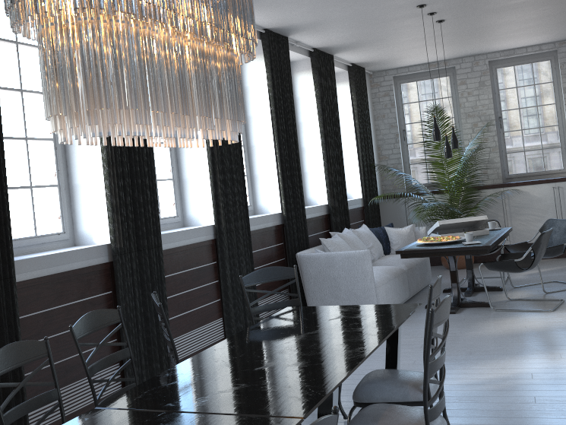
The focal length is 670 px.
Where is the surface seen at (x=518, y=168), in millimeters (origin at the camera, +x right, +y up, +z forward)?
(3789, 718, 11041)

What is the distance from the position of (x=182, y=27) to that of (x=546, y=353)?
13.7ft

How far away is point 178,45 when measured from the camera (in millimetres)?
2312

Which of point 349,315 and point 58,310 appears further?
point 58,310

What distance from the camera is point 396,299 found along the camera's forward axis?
756 centimetres

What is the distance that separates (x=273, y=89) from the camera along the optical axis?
7601 millimetres

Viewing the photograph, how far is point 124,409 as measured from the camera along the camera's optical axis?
260 cm

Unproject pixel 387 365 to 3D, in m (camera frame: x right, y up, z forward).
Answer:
(0.57, -0.84, 3.79)

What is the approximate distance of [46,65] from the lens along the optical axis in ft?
6.47

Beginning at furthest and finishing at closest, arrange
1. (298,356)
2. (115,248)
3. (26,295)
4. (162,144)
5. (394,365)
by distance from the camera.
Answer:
(162,144)
(115,248)
(26,295)
(394,365)
(298,356)

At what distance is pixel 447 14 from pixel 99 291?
5357 mm

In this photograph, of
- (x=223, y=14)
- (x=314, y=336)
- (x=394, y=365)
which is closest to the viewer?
(x=223, y=14)

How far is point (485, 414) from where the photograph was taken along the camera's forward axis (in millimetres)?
4162

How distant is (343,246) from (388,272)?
1.98ft

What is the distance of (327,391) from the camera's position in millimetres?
2566

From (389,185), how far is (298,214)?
13.3 ft

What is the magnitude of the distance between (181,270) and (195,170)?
3.54 feet

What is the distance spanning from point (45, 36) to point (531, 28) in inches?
342

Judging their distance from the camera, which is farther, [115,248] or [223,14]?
[115,248]

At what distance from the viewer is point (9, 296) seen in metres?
3.89

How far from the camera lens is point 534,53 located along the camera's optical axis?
10.8 metres

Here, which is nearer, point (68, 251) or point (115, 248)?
point (68, 251)

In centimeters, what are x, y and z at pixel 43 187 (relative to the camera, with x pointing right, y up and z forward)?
(-173, 18, 478)
